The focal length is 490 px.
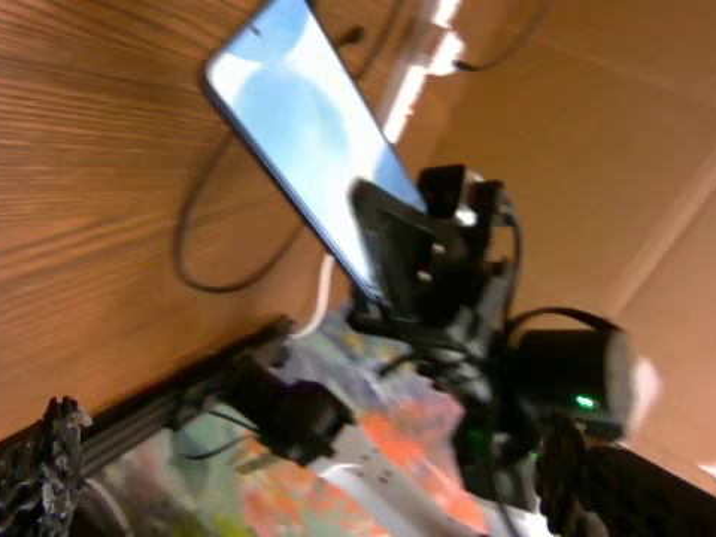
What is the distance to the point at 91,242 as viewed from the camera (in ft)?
1.005

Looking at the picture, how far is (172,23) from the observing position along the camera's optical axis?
10.80 inches

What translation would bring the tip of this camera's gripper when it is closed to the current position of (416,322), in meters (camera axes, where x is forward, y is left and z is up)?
(0.187, -0.042, 0.003)

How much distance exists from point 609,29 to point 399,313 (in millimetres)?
837

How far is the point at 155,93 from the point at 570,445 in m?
0.294

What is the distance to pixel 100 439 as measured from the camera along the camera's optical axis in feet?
1.337

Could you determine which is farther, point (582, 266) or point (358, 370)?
point (358, 370)

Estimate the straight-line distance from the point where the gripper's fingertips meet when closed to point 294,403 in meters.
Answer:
0.450

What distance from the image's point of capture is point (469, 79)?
95.1 cm

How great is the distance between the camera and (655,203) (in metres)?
0.895

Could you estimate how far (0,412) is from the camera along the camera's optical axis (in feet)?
1.018

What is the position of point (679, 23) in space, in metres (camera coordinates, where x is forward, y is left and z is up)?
(0.836, -0.525, 0.403)

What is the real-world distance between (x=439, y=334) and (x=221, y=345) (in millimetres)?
367

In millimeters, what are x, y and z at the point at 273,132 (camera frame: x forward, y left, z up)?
(221, 39, 63)

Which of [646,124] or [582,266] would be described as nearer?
[646,124]

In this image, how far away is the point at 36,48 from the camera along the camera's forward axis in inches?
8.41

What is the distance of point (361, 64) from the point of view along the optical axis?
51.4 centimetres

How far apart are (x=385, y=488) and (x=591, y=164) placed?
0.700 metres

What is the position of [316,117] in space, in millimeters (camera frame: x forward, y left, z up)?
(237, 20, 74)

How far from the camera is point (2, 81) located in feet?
0.679

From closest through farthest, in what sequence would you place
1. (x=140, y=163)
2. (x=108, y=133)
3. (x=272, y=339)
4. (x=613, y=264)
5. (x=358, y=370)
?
(x=108, y=133) < (x=140, y=163) < (x=272, y=339) < (x=613, y=264) < (x=358, y=370)

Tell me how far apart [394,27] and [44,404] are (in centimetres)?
49.8

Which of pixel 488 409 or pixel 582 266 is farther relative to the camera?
pixel 582 266

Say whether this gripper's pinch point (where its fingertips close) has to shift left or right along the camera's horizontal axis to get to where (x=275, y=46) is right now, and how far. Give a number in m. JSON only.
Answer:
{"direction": "left", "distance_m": 0.028}

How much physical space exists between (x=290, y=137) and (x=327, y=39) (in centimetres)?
5.4

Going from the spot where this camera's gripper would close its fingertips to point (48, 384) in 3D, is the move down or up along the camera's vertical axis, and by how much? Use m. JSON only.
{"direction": "down", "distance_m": 0.052}

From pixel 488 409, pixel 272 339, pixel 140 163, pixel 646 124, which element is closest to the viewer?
pixel 140 163
